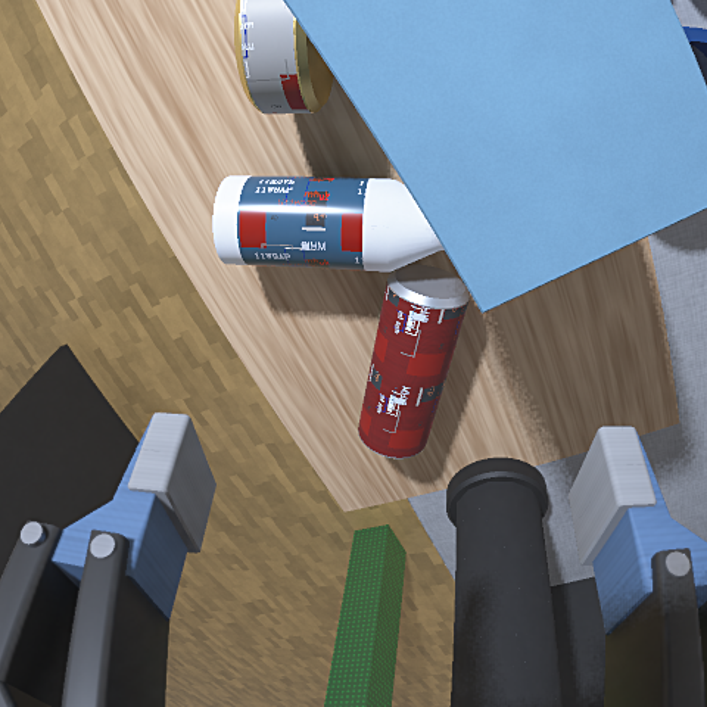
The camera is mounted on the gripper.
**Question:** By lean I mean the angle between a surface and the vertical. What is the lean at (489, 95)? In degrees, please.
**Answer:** 90

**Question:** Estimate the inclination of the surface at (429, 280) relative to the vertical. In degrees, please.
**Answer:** 0

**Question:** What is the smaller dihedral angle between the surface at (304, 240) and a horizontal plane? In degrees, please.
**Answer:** 3

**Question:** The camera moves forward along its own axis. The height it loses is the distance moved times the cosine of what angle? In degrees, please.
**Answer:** 34

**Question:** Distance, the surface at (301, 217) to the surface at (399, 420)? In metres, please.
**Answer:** 0.15

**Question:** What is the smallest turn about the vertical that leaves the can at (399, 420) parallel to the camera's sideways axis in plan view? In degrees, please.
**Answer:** 82

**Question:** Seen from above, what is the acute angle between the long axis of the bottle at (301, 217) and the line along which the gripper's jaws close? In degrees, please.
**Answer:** 1

